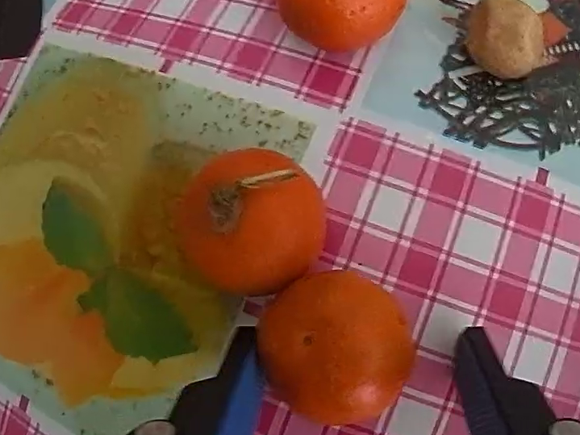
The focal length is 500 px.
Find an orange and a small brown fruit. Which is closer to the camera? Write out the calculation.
Orange: pixel (338, 348), depth ≈ 9.8 cm
Small brown fruit: pixel (503, 31), depth ≈ 12.7 cm
Depths: 9.8 < 12.7
Answer: orange
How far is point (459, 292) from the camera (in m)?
0.129
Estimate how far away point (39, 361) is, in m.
0.124
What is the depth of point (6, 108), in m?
0.146
